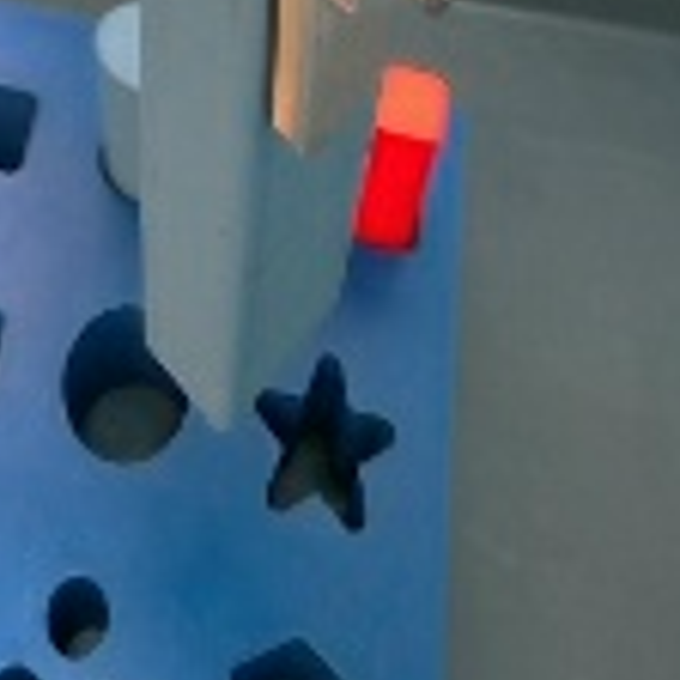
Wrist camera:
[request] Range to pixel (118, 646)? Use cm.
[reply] Maybe 28.3 centimeters.
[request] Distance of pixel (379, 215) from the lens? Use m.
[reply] I'd estimate 0.328 meters.
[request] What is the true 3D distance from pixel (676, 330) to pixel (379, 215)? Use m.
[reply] Roughly 0.147 meters in a straight line.
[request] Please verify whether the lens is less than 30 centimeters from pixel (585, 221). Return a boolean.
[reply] false
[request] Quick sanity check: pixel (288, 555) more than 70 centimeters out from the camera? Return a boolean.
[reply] false
